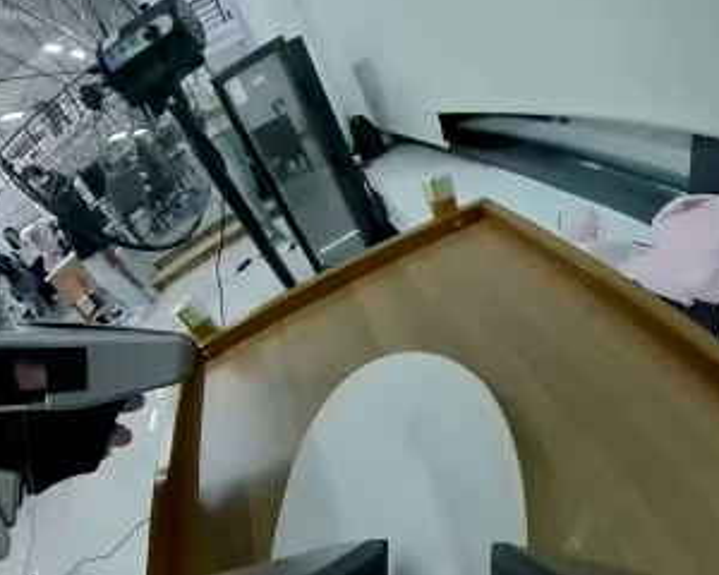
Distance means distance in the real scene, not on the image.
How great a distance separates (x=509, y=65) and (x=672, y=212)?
0.451 meters

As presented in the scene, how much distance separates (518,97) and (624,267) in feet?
1.409

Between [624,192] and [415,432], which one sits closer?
[415,432]

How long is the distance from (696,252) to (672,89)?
0.237m

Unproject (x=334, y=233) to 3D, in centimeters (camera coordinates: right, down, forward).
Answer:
(-13.1, -27.9, 193.8)

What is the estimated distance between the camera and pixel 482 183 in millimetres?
1100

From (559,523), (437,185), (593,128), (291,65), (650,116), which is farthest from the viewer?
(291,65)

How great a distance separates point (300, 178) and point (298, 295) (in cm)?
159.6

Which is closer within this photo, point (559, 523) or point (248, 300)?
point (559, 523)

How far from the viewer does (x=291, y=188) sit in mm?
1826

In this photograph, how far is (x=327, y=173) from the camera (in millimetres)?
1735

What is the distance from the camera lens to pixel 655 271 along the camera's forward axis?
1.391 feet

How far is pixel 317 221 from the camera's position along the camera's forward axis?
192.2cm

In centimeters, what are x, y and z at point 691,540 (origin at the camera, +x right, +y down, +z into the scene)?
(11.2, 8.2, 7.0)

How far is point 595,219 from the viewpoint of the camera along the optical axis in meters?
0.502

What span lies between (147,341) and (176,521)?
4.09 inches

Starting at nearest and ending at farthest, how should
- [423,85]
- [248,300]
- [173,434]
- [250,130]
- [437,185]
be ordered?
[173,434], [437,185], [423,85], [250,130], [248,300]

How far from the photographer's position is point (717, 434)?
0.091 m

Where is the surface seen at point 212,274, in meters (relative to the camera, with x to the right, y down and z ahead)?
(-1.279, -0.141, 3.207)

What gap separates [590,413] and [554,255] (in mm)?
116

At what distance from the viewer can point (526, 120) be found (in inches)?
46.96

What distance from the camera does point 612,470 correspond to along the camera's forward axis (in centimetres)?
10.5

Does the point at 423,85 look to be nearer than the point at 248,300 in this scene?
Yes
